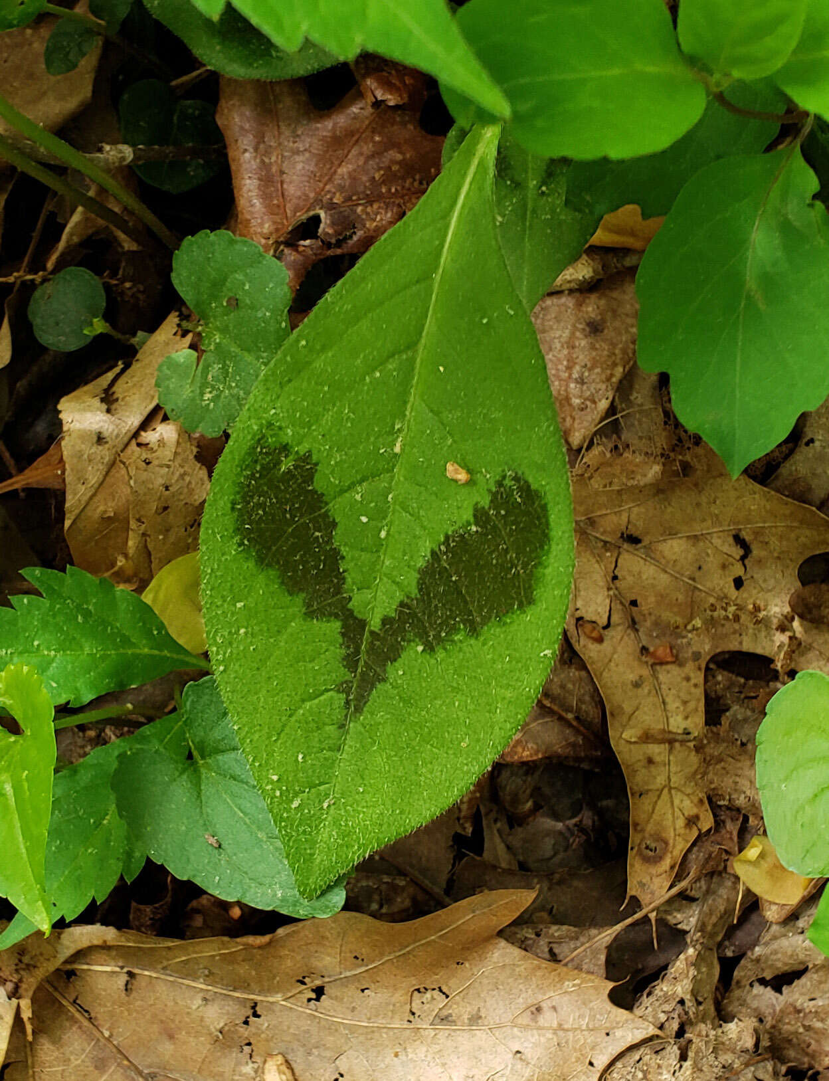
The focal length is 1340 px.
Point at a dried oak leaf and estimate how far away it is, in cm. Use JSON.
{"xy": [131, 472], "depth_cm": 26.1}
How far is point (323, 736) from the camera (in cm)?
19.7
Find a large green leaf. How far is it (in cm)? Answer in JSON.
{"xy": [385, 539], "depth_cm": 19.7}
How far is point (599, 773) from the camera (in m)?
0.27
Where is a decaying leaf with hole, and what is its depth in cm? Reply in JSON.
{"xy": [320, 169], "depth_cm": 25.2}
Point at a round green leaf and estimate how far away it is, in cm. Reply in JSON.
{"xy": [67, 309], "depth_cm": 26.1}
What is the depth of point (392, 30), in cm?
15.5
